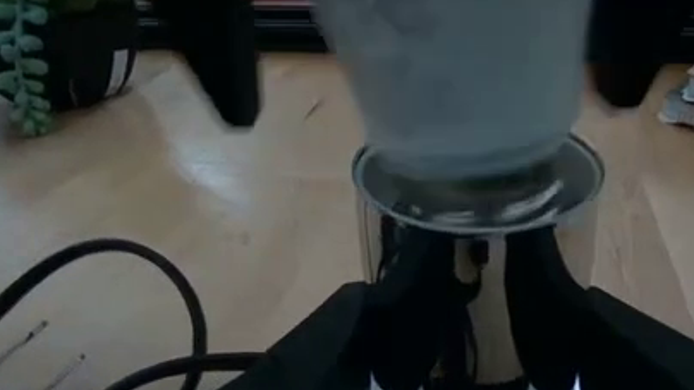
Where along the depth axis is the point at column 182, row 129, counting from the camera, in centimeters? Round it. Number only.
31
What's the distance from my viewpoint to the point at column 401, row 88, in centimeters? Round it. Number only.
8
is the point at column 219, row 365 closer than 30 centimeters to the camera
Yes
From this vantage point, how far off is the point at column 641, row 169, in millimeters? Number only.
235
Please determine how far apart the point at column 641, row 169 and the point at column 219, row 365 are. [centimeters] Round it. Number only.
19
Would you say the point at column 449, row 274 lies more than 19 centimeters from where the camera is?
No
